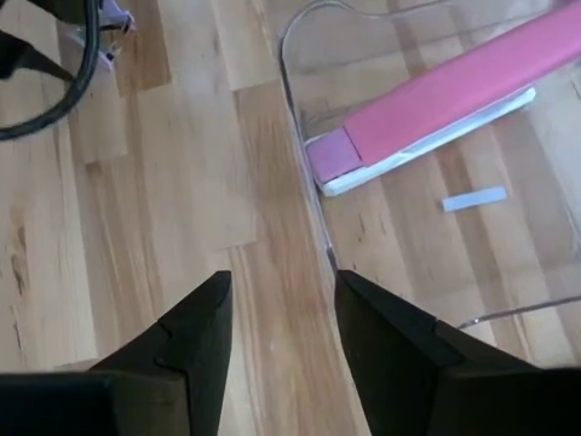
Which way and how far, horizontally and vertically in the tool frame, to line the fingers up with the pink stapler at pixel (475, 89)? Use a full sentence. Move the gripper 112 mm to the right and 47 mm up.
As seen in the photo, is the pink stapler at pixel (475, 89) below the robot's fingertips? No.
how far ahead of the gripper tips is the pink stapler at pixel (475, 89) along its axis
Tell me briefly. 130 mm along the approach axis.
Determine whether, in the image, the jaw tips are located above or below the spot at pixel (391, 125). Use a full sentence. The jaw tips appear below the spot at pixel (391, 125) in the image.
